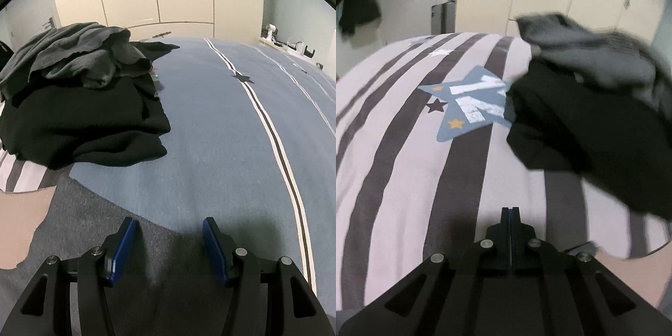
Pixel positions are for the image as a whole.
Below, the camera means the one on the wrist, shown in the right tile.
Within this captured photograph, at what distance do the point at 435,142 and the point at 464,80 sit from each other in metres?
0.151

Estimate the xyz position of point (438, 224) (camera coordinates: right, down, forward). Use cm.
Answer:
(-6.3, 5.4, 13.5)

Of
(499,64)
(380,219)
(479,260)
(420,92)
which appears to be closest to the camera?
(479,260)

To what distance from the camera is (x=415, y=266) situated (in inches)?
4.31

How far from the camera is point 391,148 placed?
173mm

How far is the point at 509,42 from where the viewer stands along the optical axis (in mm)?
434

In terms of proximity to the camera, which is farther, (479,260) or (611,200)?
(611,200)

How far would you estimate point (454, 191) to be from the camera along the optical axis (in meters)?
0.156

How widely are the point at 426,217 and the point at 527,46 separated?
57.3cm

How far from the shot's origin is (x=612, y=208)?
15.5 centimetres

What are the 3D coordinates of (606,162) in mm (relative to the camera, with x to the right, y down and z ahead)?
(106, -7, 140)

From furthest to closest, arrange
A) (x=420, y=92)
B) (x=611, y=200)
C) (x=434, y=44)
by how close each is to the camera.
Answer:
(x=434, y=44), (x=420, y=92), (x=611, y=200)

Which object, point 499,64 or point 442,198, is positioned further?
point 499,64

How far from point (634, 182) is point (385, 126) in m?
0.347

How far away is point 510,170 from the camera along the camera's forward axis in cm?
17.5

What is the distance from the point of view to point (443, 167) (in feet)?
0.554

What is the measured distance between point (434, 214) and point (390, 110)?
0.684 ft

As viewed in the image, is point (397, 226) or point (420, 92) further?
point (420, 92)

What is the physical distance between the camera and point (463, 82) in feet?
0.850

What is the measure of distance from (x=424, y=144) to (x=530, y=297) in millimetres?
192

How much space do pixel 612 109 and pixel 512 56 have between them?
1.109 ft

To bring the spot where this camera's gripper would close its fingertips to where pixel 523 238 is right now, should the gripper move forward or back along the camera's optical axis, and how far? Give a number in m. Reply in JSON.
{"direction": "back", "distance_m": 0.045}

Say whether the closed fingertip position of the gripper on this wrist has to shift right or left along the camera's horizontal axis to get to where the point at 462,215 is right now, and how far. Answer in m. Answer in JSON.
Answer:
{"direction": "left", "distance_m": 0.045}

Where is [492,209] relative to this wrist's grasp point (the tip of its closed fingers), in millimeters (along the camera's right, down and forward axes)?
(-16, 4, 20)

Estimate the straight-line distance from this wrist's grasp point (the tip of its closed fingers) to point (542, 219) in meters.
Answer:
0.039

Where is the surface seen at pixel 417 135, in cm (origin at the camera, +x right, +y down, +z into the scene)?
(-11.7, -4.4, 18.8)

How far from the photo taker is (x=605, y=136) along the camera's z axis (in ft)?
0.436
